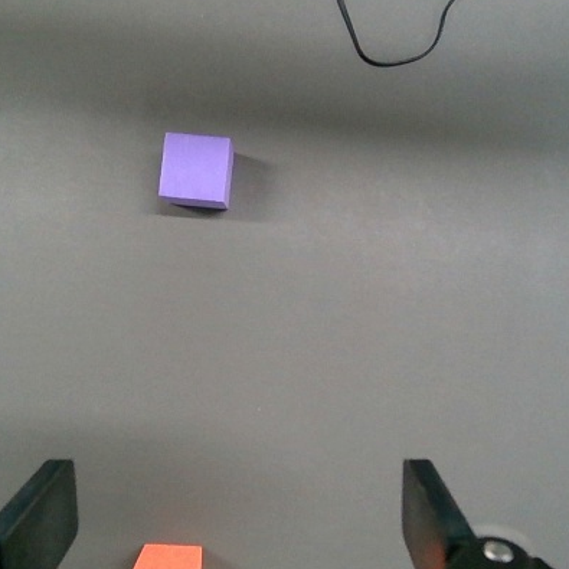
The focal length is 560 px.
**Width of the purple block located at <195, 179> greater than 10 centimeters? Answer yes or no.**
no

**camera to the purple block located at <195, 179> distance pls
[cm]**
It's roughly 52.2 centimeters from the lens.

